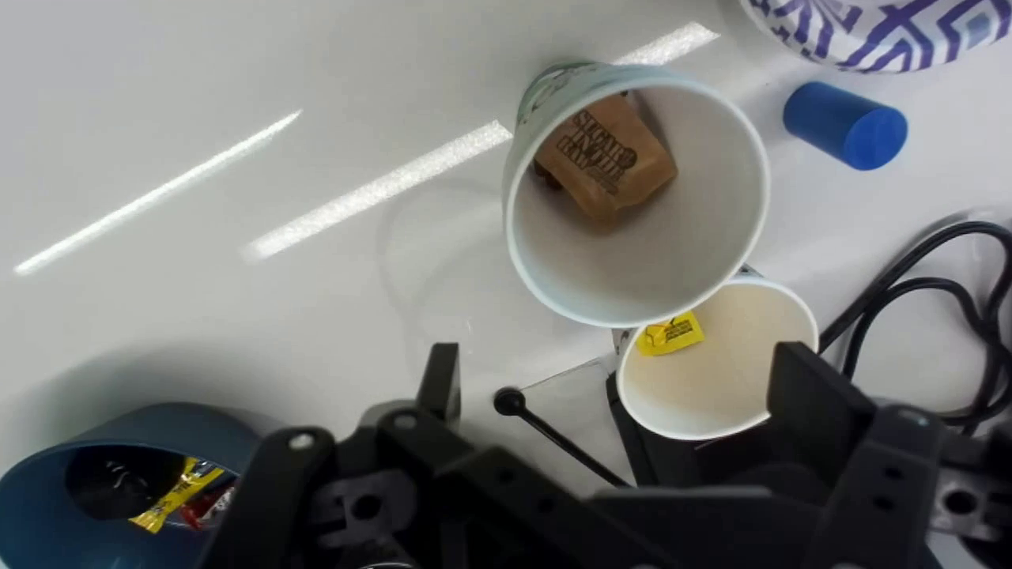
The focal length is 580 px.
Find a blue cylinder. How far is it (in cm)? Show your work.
Position in the image: (842, 126)
Endpoints: (784, 106), (901, 147)
Size in pixels = √((901 - 784)² + (147 - 106)²) = 124 px
True size ≈ 6.2 cm
Distance = focal length · true size / size in pixels = 580 · 6.2 / 124 = 29.0 cm
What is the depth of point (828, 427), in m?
0.132
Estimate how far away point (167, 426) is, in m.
0.339
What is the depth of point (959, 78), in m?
0.308
